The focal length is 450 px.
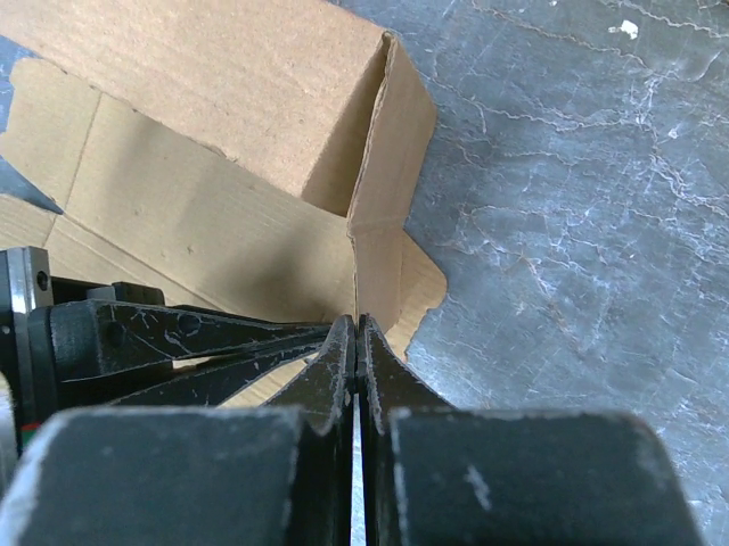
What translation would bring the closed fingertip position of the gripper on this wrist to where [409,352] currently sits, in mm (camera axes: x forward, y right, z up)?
(69, 25, -20)

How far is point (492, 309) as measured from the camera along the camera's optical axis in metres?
0.206

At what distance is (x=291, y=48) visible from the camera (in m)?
0.121

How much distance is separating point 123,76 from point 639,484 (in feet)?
0.496

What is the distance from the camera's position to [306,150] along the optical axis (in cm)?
12.0

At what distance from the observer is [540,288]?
0.199 metres

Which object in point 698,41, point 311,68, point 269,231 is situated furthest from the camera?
point 269,231

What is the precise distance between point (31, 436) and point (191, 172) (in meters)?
0.226

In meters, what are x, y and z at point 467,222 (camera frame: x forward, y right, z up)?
(0.204, 0.048, 0.024)

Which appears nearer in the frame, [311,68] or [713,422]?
[311,68]

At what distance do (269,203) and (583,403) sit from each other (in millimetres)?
178

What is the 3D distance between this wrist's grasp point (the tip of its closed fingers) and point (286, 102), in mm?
73

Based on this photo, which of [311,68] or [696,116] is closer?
[311,68]

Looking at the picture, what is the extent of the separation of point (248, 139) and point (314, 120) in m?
0.019

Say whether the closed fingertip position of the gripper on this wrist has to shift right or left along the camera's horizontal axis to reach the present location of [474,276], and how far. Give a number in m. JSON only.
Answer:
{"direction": "right", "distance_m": 0.054}

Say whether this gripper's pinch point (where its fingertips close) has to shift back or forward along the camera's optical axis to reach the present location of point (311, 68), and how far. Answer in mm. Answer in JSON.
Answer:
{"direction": "back", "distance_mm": 30}

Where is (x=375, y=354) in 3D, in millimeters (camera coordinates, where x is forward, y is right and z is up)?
(106, 3, -19)

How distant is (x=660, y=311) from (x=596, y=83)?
10.0 cm

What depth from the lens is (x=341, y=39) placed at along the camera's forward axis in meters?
0.118

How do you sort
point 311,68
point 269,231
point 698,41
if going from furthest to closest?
point 269,231 → point 698,41 → point 311,68

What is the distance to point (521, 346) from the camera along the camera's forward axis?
204 millimetres

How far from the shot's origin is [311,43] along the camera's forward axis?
0.392 feet

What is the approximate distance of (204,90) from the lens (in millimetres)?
124

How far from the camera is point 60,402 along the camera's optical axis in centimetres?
12.2

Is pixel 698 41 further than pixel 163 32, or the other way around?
pixel 698 41

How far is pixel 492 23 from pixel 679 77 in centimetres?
7.8

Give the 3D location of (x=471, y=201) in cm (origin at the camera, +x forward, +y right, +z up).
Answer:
(20.2, 4.9, 3.3)
